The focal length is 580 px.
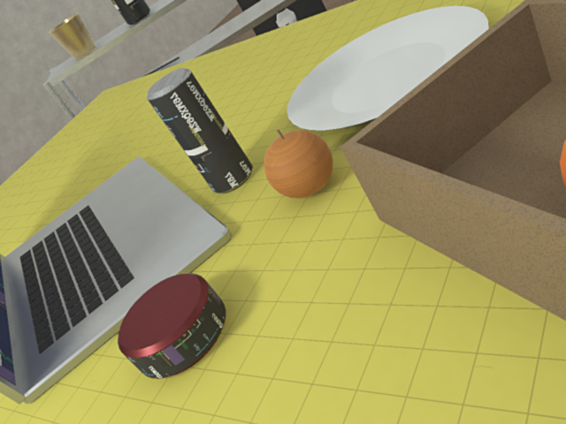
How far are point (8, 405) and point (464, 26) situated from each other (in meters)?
0.596

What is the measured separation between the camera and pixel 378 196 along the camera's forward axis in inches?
17.00

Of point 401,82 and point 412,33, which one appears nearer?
point 401,82

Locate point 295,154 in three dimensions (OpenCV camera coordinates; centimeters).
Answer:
(1.1, -5.1, 51.2)

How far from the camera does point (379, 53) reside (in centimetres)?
71.4

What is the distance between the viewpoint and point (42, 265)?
0.711 metres

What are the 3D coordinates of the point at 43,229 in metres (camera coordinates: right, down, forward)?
(-0.333, 0.024, 0.811)

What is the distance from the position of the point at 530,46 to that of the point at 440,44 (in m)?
0.189

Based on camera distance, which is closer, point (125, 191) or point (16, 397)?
point (16, 397)

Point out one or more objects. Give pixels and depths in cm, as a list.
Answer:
- laptop [95,273]: 62.0 cm
- plate [382,67]: 68.1 cm
- can [200,131]: 59.4 cm

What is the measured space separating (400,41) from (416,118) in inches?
11.83

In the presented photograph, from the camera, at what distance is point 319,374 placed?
374mm

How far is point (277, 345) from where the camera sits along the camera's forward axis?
41.5cm

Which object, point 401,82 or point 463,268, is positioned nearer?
point 463,268

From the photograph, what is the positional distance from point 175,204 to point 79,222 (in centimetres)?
18.1

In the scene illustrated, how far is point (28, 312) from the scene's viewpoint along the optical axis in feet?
2.070

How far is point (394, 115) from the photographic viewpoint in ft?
1.418

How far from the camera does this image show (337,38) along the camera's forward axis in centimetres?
84.8
